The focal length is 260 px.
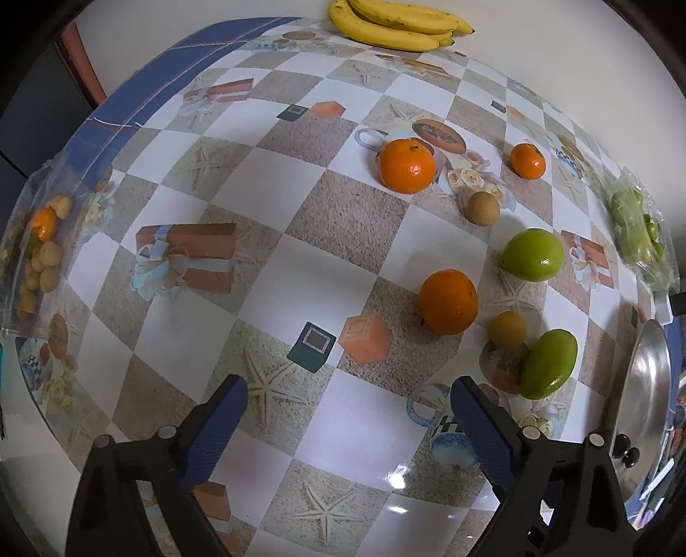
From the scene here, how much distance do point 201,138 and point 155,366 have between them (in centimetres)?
19.6

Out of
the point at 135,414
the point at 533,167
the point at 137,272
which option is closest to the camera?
the point at 135,414

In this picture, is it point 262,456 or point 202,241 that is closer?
point 262,456

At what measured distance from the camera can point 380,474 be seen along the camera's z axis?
0.134 metres

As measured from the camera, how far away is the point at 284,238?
6.37 inches

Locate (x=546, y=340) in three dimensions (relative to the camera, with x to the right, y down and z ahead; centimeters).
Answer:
(13.2, 2.6, 13.6)

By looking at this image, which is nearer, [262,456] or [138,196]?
[262,456]

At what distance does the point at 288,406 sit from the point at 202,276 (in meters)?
0.098

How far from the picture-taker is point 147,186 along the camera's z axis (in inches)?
6.52

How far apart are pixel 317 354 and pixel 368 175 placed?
0.130 m

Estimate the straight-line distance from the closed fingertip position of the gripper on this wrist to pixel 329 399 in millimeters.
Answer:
26

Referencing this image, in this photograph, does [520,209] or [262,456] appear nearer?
[262,456]

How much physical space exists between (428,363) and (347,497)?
98 mm

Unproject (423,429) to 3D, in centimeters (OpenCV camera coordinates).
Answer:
(4.6, 7.7, 14.1)

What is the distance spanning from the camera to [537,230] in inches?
5.66

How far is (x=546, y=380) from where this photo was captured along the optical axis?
0.410 ft

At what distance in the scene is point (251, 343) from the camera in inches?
5.75

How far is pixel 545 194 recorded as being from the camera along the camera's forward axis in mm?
190

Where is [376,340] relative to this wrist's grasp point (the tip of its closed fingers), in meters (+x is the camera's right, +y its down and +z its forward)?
(0.017, -0.012, 0.021)

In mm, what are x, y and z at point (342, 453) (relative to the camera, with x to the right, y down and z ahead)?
(-3, 89, 136)

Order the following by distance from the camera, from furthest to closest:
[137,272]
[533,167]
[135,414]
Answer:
[533,167]
[137,272]
[135,414]

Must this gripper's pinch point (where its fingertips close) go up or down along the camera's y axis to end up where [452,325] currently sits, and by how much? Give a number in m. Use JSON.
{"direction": "up", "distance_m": 0.022}

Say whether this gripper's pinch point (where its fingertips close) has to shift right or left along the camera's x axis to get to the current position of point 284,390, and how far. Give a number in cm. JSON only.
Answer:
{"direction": "left", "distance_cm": 3.6}

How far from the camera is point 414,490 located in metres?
0.132

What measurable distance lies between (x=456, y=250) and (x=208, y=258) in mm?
168

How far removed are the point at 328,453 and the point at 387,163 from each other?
182mm

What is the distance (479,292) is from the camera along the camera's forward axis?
163mm
